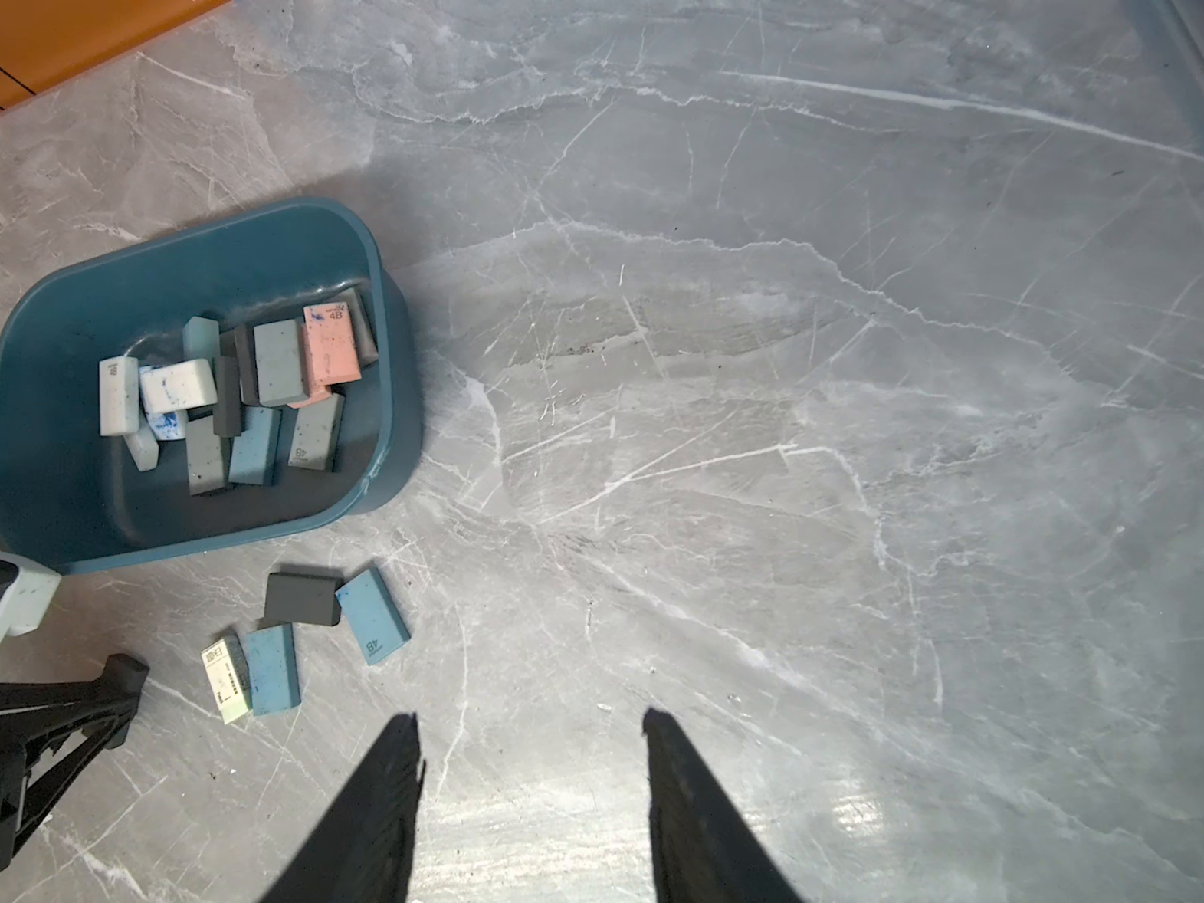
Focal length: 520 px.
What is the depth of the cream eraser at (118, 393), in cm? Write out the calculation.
True size ≈ 4.5 cm
Endpoints: (118, 356), (120, 434)
Apparent size = √((120 - 118)² + (434 - 356)²) = 78 px
Distance from the camera = focal length · true size / apparent size = 520 · 4.5 / 78 = 30.0 cm
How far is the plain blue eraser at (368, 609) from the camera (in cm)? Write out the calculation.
True size ≈ 4.4 cm
Endpoints: (353, 579), (391, 653)
Apparent size = √((391 - 353)² + (653 - 579)²) = 83 px
Distance from the camera = focal length · true size / apparent size = 520 · 4.4 / 83 = 27.6 cm
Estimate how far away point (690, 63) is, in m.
0.310
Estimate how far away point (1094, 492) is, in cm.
23.9
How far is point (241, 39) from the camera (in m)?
0.386
